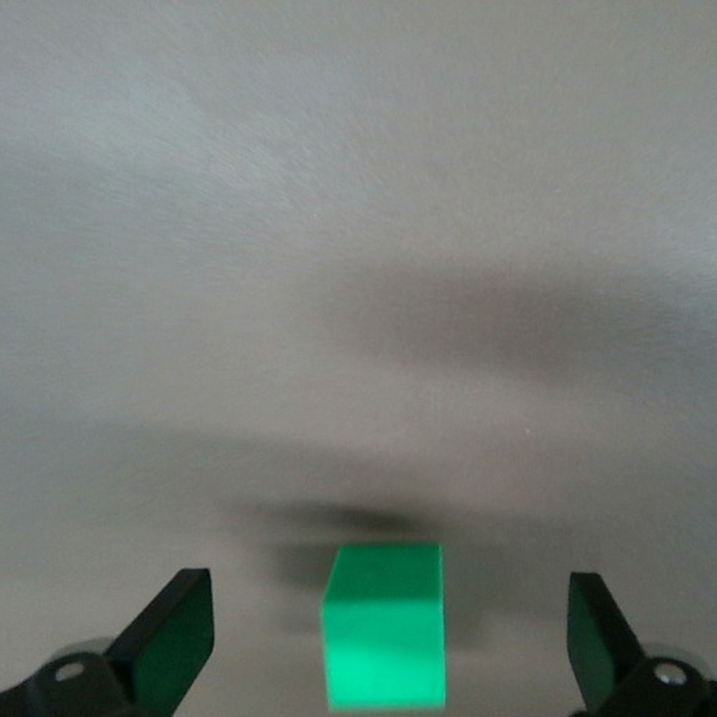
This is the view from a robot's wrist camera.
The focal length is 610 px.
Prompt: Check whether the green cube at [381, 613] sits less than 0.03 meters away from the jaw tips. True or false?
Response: true

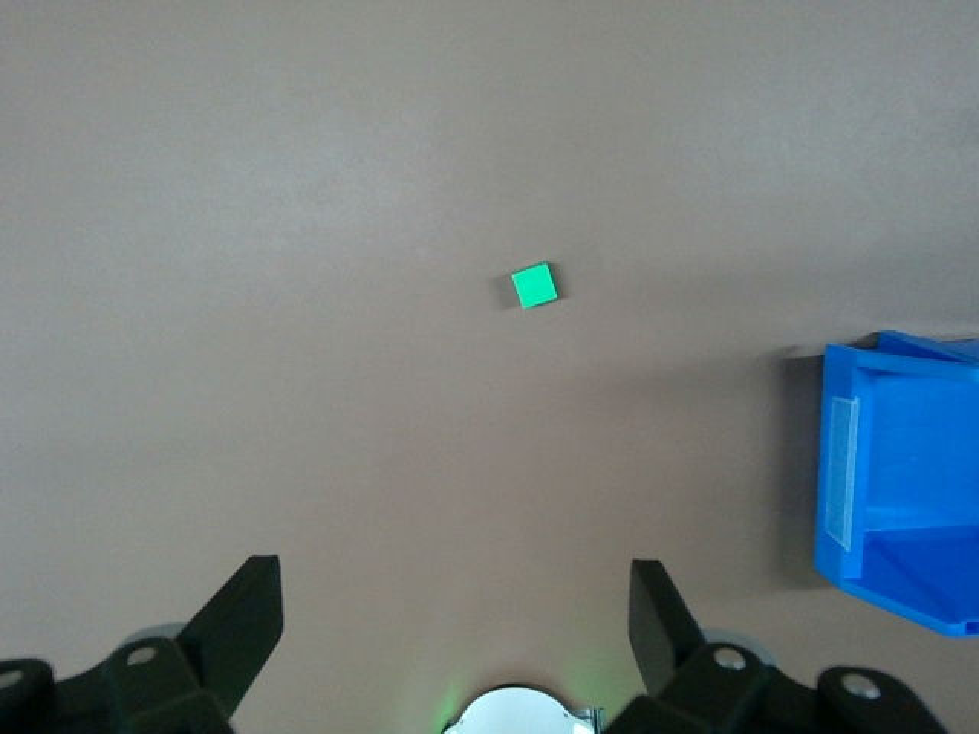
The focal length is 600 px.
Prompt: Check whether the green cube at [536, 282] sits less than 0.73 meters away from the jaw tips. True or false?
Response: true

